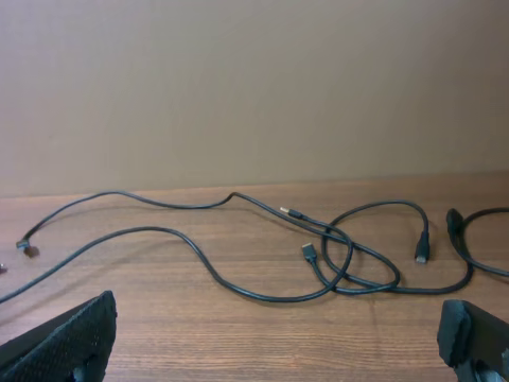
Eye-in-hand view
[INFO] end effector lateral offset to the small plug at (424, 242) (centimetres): right 16.9
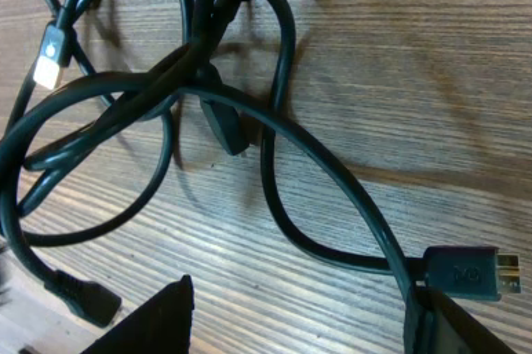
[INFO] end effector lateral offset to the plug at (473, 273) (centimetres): right 4.7
